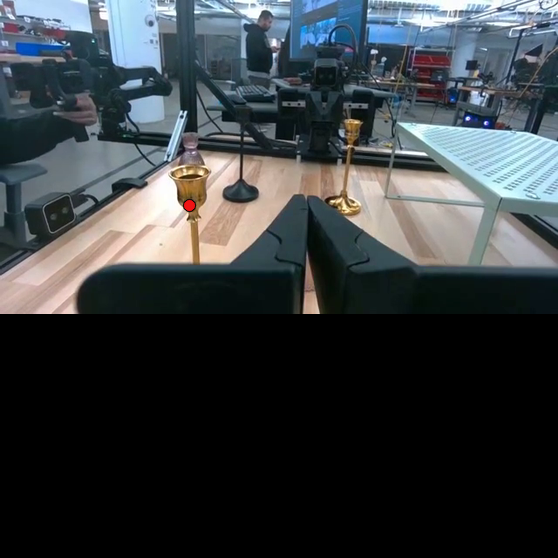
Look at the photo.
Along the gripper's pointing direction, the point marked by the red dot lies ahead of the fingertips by eleven centimetres.
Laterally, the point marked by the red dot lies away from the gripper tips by eight centimetres to the left.
